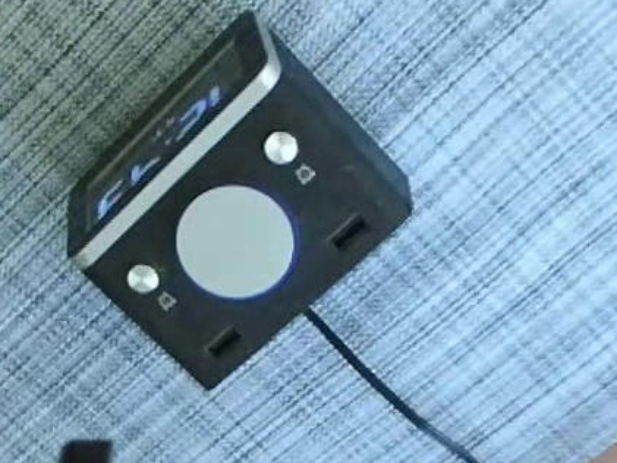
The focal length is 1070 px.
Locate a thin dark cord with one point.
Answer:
(412,416)

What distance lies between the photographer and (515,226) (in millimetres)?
426

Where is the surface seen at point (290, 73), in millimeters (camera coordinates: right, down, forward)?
(-6, -49, 348)

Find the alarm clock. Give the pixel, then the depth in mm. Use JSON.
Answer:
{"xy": [198, 246], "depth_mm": 355}

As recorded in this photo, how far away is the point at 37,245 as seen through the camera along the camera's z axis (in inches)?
16.66

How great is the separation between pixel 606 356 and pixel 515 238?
6.4cm

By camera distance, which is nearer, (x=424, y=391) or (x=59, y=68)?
(x=59, y=68)

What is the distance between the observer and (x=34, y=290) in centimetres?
42.9

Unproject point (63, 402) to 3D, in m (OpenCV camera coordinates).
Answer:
(-0.104, 0.073, 0.446)

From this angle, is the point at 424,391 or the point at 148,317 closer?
the point at 148,317

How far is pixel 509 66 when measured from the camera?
406 mm

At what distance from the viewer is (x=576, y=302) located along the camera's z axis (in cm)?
43.7

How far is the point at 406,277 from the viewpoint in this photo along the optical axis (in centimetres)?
43.1

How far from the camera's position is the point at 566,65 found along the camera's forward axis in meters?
0.406

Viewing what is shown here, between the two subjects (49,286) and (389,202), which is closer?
(389,202)

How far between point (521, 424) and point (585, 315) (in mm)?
53

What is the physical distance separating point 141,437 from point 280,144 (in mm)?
168

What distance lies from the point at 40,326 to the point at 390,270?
0.474ft

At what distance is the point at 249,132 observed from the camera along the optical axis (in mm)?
346
